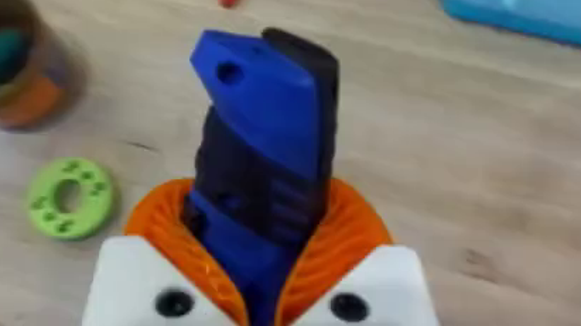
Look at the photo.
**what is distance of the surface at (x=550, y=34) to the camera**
Estimated at 23.7 in.

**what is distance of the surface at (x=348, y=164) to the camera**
Estimated at 22.2 in.

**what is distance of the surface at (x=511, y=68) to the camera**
Estimated at 23.7 in.

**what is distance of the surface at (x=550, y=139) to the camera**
Estimated at 22.7 in.

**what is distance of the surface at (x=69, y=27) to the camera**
Estimated at 23.9 in.

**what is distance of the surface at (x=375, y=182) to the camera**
Estimated at 22.0 in.

